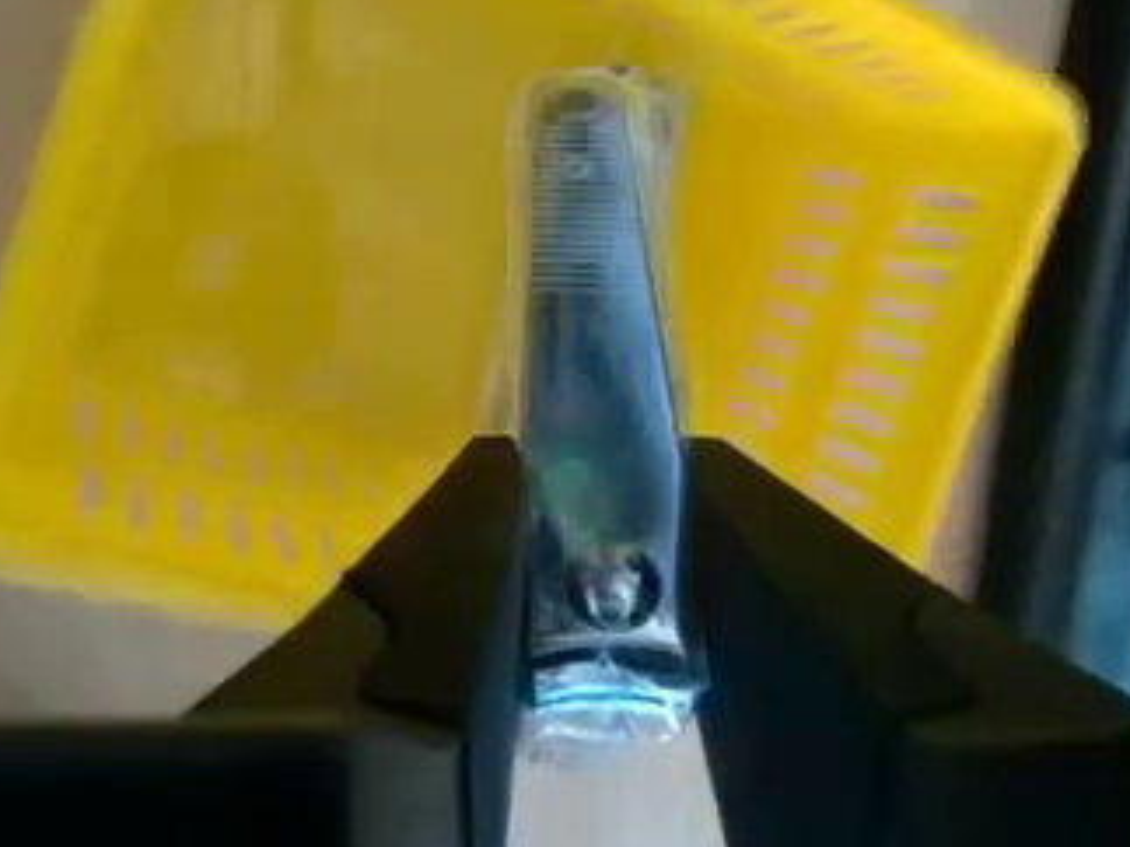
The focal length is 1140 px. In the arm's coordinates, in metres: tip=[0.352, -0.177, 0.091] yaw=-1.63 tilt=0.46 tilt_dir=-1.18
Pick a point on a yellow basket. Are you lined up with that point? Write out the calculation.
Yellow basket: at (260, 337)
Going straight down, the gripper lands at: (331, 320)
Offset right in the image ≈ -0.012 m
Offset up in the image ≈ -0.002 m
Image right, in the arm's axes = (cos(yaw), sin(yaw)) = (cos(-1.63), sin(-1.63)) = (-0.059, -0.998)
Image up, in the arm's axes = (-sin(yaw), cos(yaw)) = (0.998, -0.059)
Move = offset right × image right + offset up × image up = -0.012 × (-0.059, -0.998) + (-0.002) × (0.998, -0.059) = (-0.001, 0.012) m
Target = tip + move = (0.352, -0.177) + (-0.001, 0.012) = (0.351, -0.165) m
Length of the move = √((-0.001)² + 0.012²) = 0.012 m
Lined up (within 0.02 m)? 0.012 < 0.02, so yes
